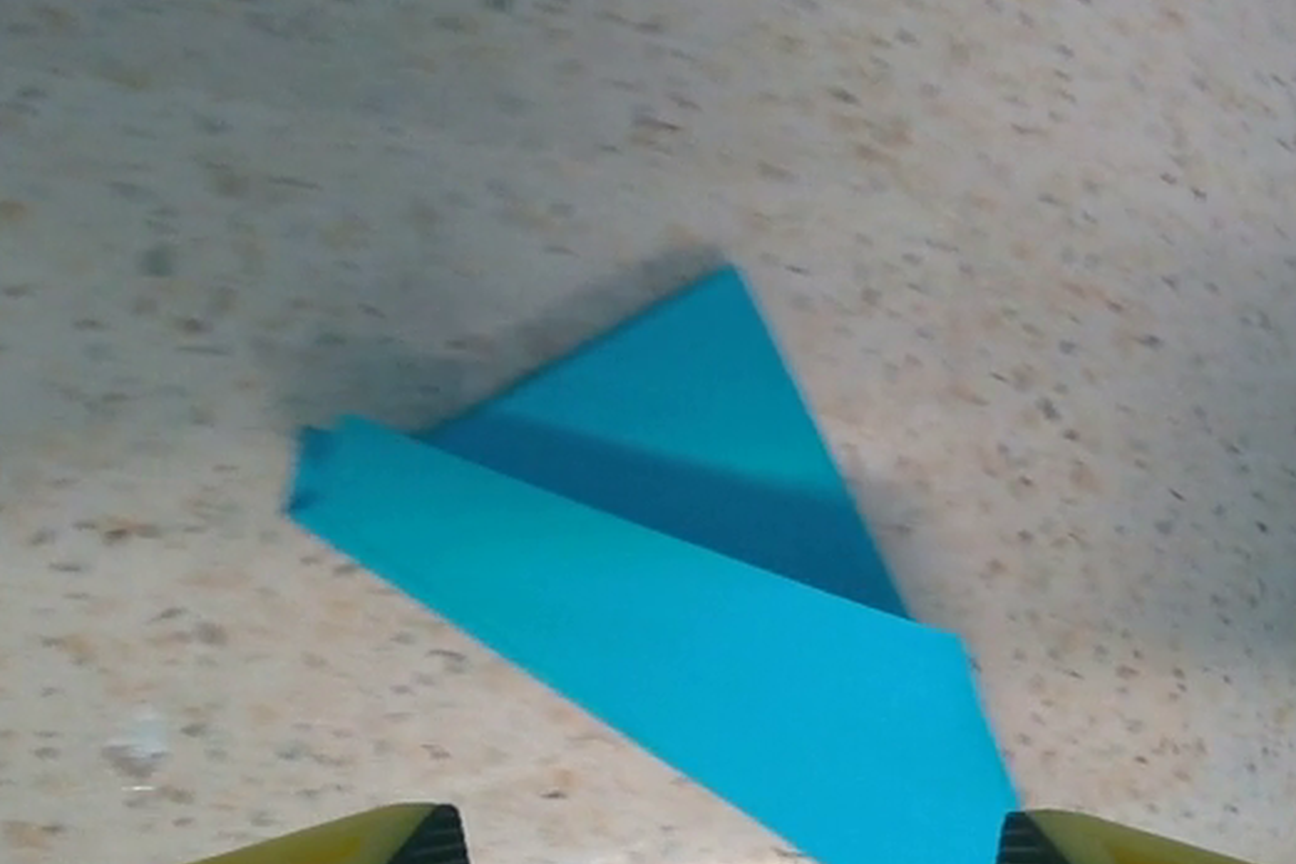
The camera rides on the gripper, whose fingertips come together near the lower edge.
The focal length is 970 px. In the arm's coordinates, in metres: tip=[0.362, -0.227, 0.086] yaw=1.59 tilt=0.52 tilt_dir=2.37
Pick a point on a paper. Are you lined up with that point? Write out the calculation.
Paper: at (636, 522)
Going straight down, the gripper lands at: (568, 658)
Offset right in the image ~ 0.011 m
Offset up in the image ~ 0.022 m
Image right, in the arm's axes = (cos(yaw), sin(yaw)) = (cos(1.59), sin(1.59)) = (-0.019, 1.000)
Image up, in the arm's axes = (-sin(yaw), cos(yaw)) = (-1.000, -0.019)
Move = offset right * image right + offset up * image up = 0.011 * (-0.019, 1.000) + 0.022 * (-1.000, -0.019) = (-0.022, 0.011) m
Goal = tip + move = (0.362, -0.227) + (-0.022, 0.011) = (0.340, -0.216) m
Length of the move = sqrt((-0.022)**2 + 0.011**2) = 0.025 m
Lined up (within 0.02 m)? 0.025 >= 0.02, so no
